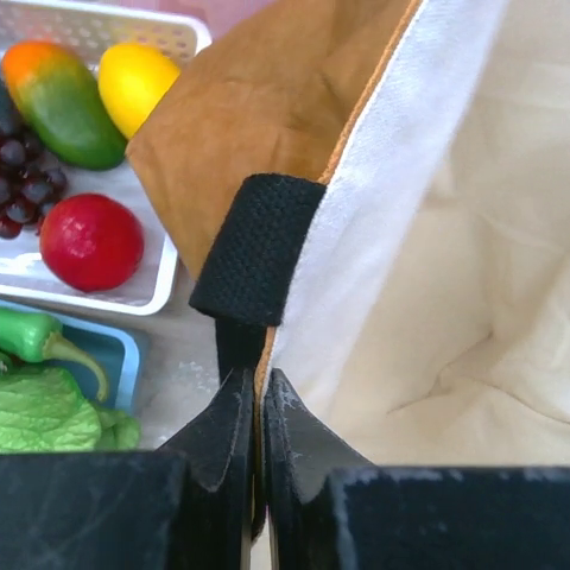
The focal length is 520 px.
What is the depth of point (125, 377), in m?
0.349
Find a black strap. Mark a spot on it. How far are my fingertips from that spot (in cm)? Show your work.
Where the fingertips would meet: at (260, 383), depth ≈ 14.8 cm
Black strap: at (258, 244), depth ≈ 12.4 cm
Ahead = object depth − fingertip depth = 12.4 − 14.8 = -2.4 cm
Right of the fingertips ≈ 0.0 cm
Down from the fingertips ≈ -3.8 cm
Straight-line distance = √(ahead² + right² + down²) = √((-2.4)² + 0.0² + (-3.8)²) = 4.5 cm
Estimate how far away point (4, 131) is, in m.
0.375
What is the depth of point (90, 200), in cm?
37.6
